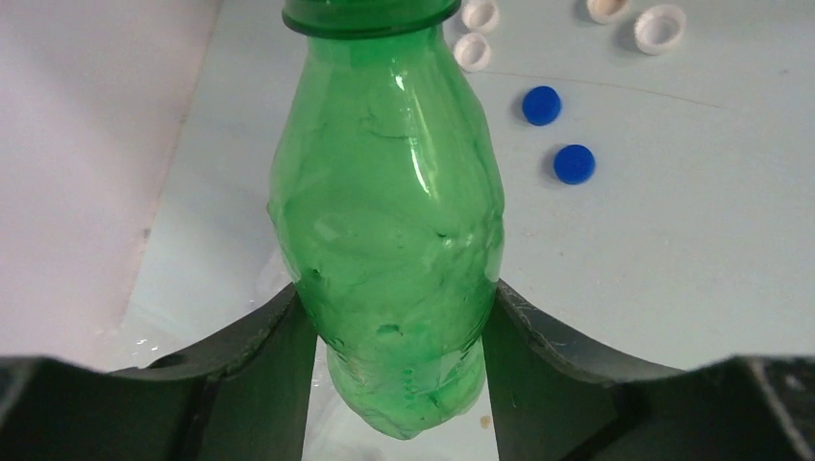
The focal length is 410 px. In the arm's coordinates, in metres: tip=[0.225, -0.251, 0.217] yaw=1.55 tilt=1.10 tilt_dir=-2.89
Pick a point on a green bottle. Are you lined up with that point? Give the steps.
Green bottle: pixel (385, 202)
Where the gripper would land, going straight down: (403, 280)
Gap right in the picture: about 0.032 m, ignoring height (the point only appears left of the landing spot because of the viewpoint)
Gap up in the picture: about 0.013 m
Picture right, in the arm's axes = (cos(yaw), sin(yaw)) = (cos(1.55), sin(1.55)) = (0.021, 1.000)
Picture up, in the arm's axes = (-sin(yaw), cos(yaw)) = (-1.000, 0.021)
Move = gap right * picture right + gap up * picture up = 0.032 * (0.021, 1.000) + 0.013 * (-1.000, 0.021) = (-0.012, 0.032) m
Goal = tip + move = (0.225, -0.251) + (-0.012, 0.032) = (0.213, -0.219) m
Length of the move = sqrt((-0.012)^2 + 0.032^2) = 0.034 m
Lined up (within 0.02 m)? 0.034 >= 0.02, so no
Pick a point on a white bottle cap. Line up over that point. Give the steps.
White bottle cap: pixel (660, 24)
Where the gripper would land, going straight down: (403, 280)
Gap right in the picture: about 0.107 m
Gap up in the picture: about 0.191 m
Picture right, in the arm's axes = (cos(yaw), sin(yaw)) = (cos(1.55), sin(1.55)) = (0.021, 1.000)
Picture up, in the arm's axes = (-sin(yaw), cos(yaw)) = (-1.000, 0.021)
Move = gap right * picture right + gap up * picture up = 0.107 * (0.021, 1.000) + 0.191 * (-1.000, 0.021) = (-0.189, 0.111) m
Goal = tip + move = (0.225, -0.251) + (-0.189, 0.111) = (0.036, -0.140) m
Length of the move = sqrt((-0.189)^2 + 0.111^2) = 0.219 m
Lined up before moving (within 0.02 m)? 0.219 >= 0.02, so no
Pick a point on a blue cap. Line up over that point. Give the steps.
Blue cap: pixel (541, 100)
Where the gripper would land, going straight down: (403, 280)
Gap right in the picture: about 0.019 m
Gap up in the picture: about 0.148 m
Picture right, in the arm's axes = (cos(yaw), sin(yaw)) = (cos(1.55), sin(1.55)) = (0.021, 1.000)
Picture up, in the arm's axes = (-sin(yaw), cos(yaw)) = (-1.000, 0.021)
Move = gap right * picture right + gap up * picture up = 0.019 * (0.021, 1.000) + 0.148 * (-1.000, 0.021) = (-0.148, 0.022) m
Goal = tip + move = (0.225, -0.251) + (-0.148, 0.022) = (0.077, -0.229) m
Length of the move = sqrt((-0.148)^2 + 0.022^2) = 0.150 m
Lined up before moving (within 0.02 m)? 0.150 >= 0.02, so no
